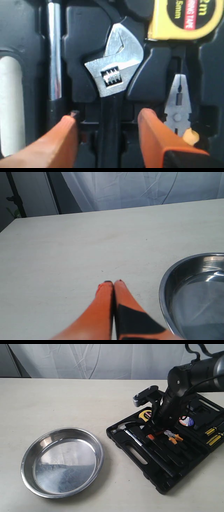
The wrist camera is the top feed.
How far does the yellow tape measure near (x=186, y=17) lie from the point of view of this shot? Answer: 134 mm.
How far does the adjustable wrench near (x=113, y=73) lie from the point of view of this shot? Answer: 142 mm.
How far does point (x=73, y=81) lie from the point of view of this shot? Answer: 143 mm.
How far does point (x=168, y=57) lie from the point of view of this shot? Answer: 142 mm.
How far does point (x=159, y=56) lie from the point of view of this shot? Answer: 141 mm.
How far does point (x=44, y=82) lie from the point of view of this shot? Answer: 145 mm.
